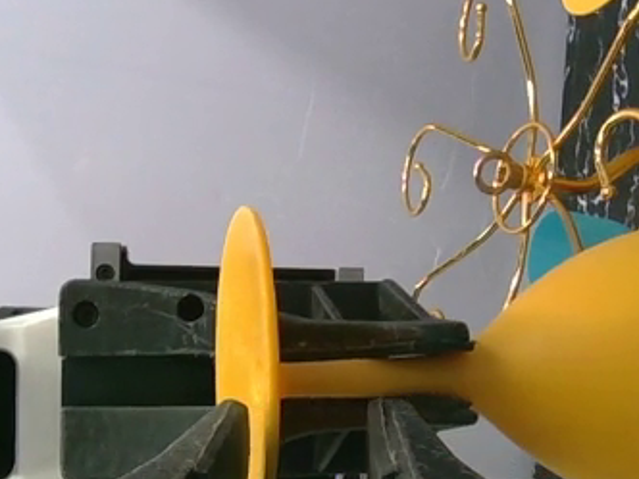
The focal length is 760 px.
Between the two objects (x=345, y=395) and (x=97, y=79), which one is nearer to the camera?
(x=345, y=395)

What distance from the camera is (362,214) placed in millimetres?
935

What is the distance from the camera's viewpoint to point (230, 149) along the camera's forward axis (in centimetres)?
90.4

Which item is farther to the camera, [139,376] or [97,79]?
[97,79]

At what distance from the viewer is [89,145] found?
864 mm

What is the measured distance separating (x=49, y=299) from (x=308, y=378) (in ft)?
2.385

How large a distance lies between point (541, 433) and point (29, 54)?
0.820 meters

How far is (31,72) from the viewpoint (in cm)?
85.8

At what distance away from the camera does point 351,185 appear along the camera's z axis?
0.935 metres

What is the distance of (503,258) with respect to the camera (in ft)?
3.185

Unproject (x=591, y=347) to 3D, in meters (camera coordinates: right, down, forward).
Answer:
(0.060, 0.024, 0.163)

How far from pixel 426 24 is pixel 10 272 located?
58.0 centimetres

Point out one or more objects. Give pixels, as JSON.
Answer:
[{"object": "gold wire wine glass rack", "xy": [520, 166]}]

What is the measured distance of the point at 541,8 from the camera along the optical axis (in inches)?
40.42

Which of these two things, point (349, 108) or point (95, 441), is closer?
point (95, 441)

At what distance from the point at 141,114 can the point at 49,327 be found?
26.46 inches

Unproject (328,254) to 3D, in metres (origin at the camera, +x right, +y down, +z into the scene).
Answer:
(0.011, 0.020, 0.919)

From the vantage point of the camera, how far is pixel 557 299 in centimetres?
17.5
